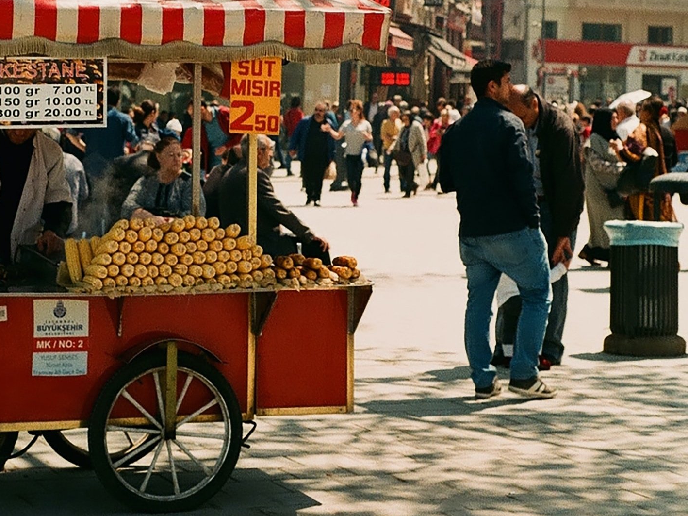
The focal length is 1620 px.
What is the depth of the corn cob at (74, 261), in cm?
669.5
